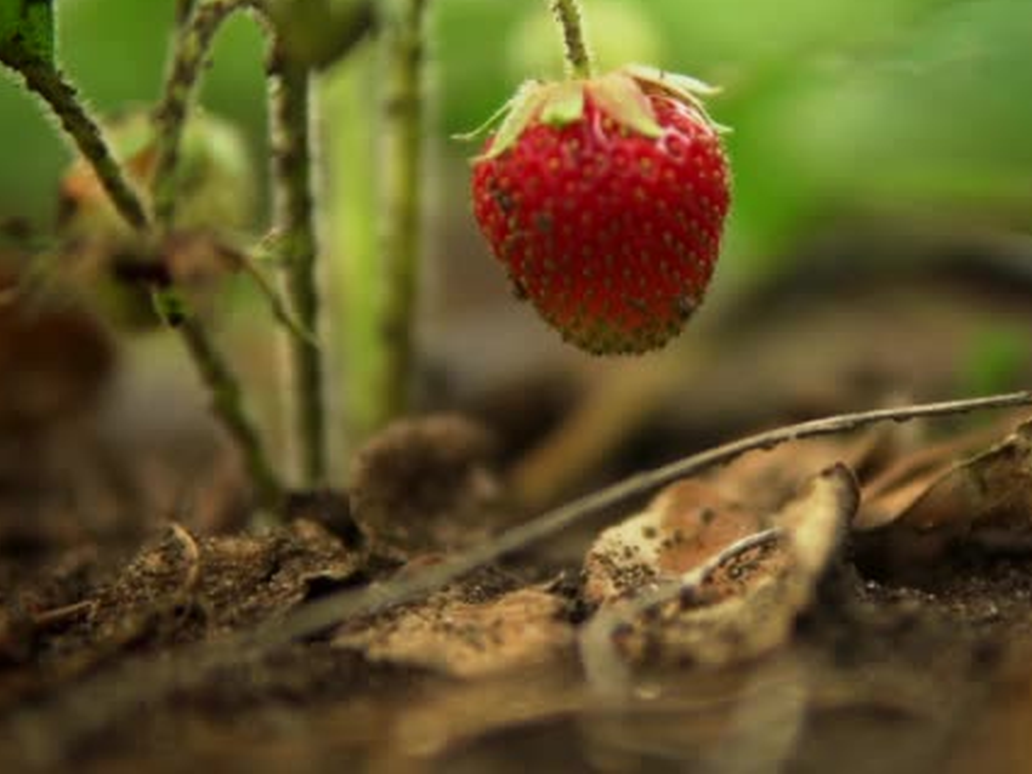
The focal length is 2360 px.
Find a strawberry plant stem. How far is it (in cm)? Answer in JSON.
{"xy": [163, 294], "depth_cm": 24.2}
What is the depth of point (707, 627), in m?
0.21
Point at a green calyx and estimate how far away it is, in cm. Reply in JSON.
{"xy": [598, 93], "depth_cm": 23.6}
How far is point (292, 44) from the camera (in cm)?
24.5
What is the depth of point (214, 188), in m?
0.28
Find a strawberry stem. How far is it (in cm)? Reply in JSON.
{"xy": [297, 258], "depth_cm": 26.3}
